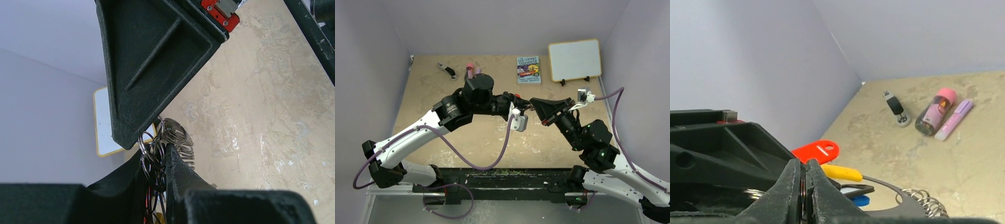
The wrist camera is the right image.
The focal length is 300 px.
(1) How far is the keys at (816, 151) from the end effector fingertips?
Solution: 4.3 cm
